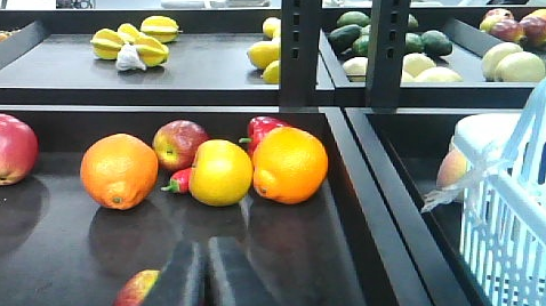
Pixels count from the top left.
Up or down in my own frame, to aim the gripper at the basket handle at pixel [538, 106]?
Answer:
down
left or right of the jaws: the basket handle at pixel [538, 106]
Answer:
right
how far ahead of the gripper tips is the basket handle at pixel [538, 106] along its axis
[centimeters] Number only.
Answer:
28.2
